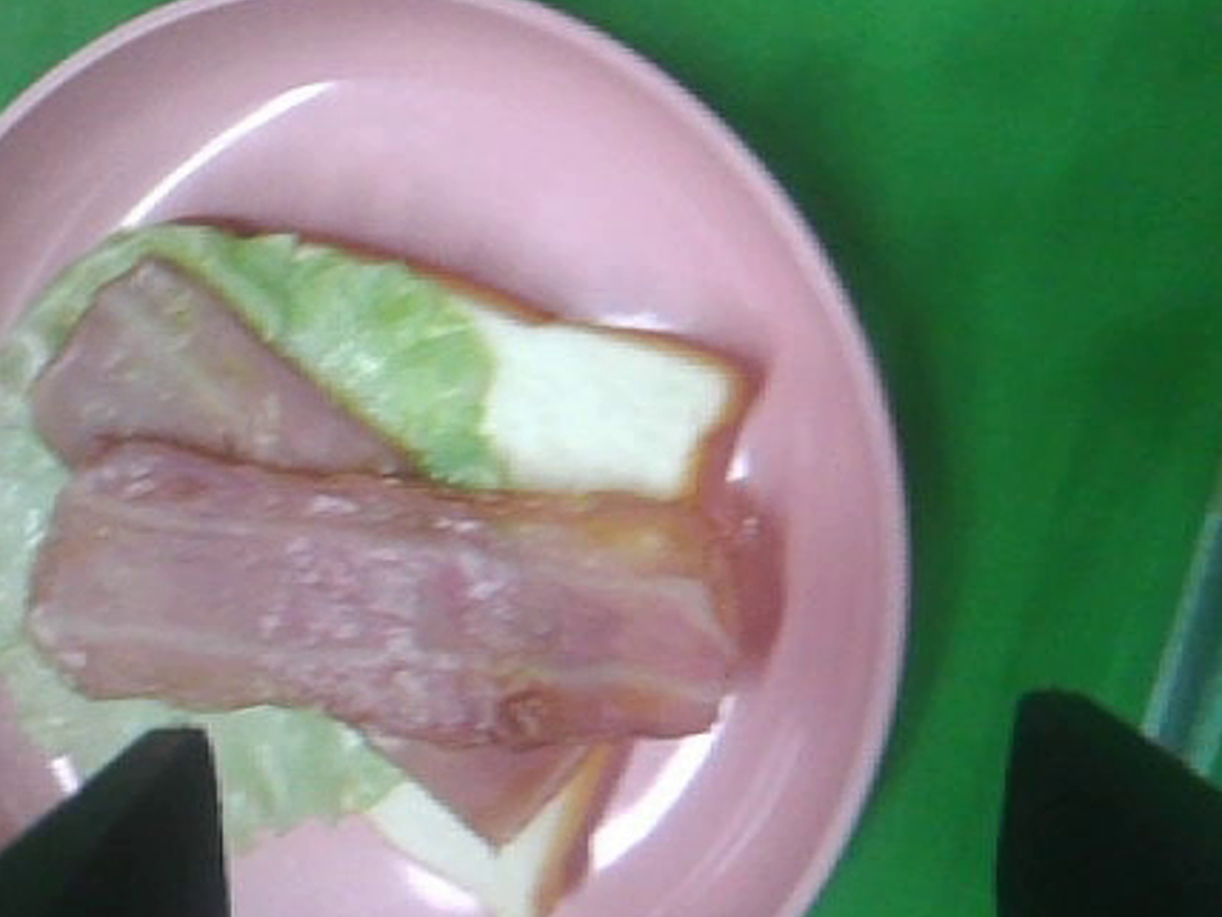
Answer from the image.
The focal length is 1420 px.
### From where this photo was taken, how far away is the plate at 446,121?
28 centimeters from the camera.

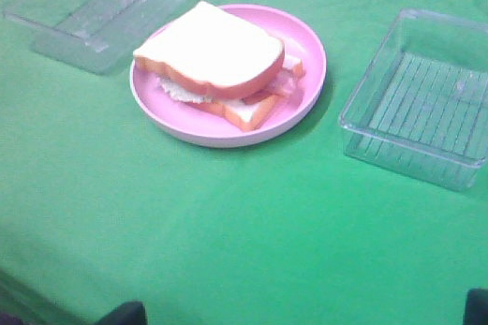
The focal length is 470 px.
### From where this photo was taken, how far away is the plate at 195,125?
48 centimeters from the camera.

